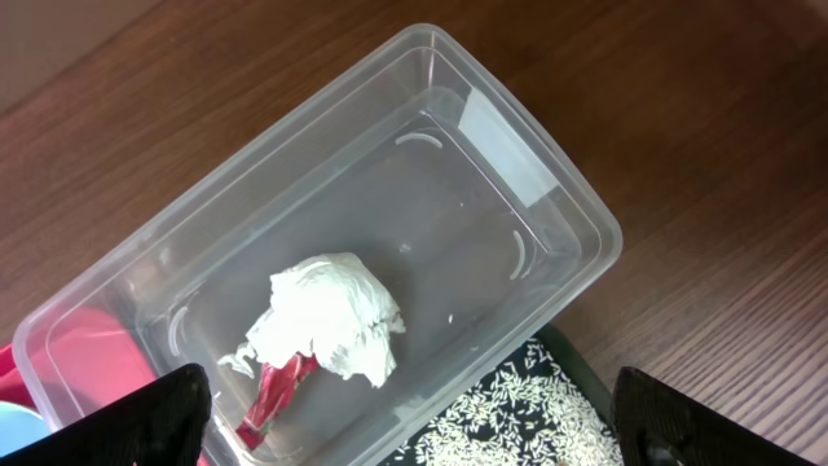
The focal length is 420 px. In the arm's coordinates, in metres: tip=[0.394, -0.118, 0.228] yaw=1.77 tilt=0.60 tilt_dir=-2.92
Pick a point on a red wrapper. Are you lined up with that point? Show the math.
Red wrapper: at (280, 379)
Spot straight below the gripper: (416, 328)
Offset right in the image ≈ -0.097 m
Offset up in the image ≈ -0.036 m
Image right, in the arm's axes = (cos(yaw), sin(yaw)) = (cos(1.77), sin(1.77)) = (-0.198, 0.980)
Image up, in the arm's axes = (-sin(yaw), cos(yaw)) = (-0.980, -0.198)
Move = offset right × image right + offset up × image up = -0.097 × (-0.198, 0.980) + (-0.036) × (-0.980, -0.198) = (0.054, -0.088) m
Target = tip + move = (0.394, -0.118) + (0.054, -0.088) = (0.448, -0.206) m
Distance to move = √(0.054² + (-0.088)²) = 0.103 m
Lined up (within 0.02 m)? 0.103 ≥ 0.02, so no
